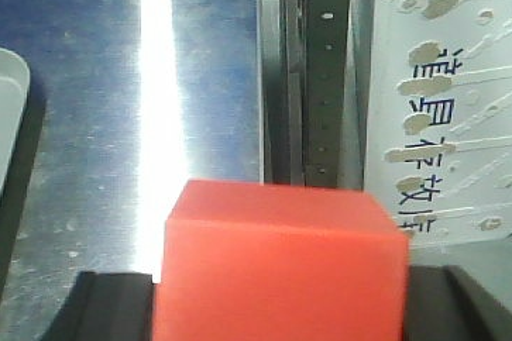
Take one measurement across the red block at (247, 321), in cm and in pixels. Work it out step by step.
Actual size ≈ 3.3 cm
Edge pixels: (154, 313), (399, 335)
Size in pixels = √((399 - 154)² + (335 - 313)²) = 246 px
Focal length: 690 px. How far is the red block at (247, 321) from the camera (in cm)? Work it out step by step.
Depth = focal length × actual size / size in pixels = 690 × 3.3 / 246 = 9.3 cm
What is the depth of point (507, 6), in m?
0.852
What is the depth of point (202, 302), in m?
0.091
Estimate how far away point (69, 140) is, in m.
0.380
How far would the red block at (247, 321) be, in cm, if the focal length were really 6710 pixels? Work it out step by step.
Depth = focal length × actual size / size in pixels = 6710 × 3.3 / 246 = 90.0 cm
